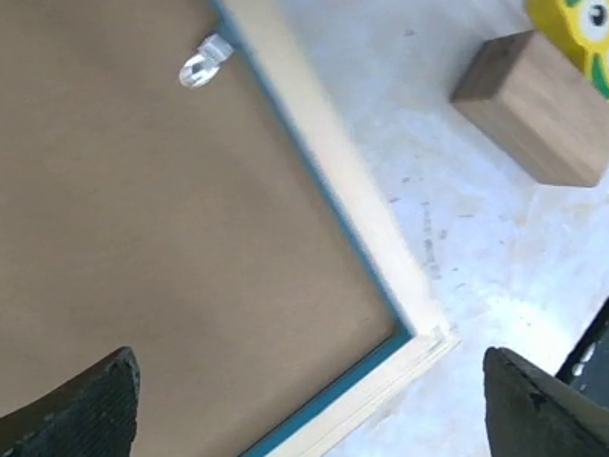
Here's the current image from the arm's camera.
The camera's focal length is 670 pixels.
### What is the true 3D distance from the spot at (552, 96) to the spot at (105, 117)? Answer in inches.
6.2 in.

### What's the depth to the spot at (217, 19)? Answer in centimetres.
22.5 cm.

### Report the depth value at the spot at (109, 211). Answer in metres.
0.217 m.

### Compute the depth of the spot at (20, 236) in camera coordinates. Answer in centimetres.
20.8 cm.

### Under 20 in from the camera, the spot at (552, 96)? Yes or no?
Yes.

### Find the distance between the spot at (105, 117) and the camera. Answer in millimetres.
214 mm.

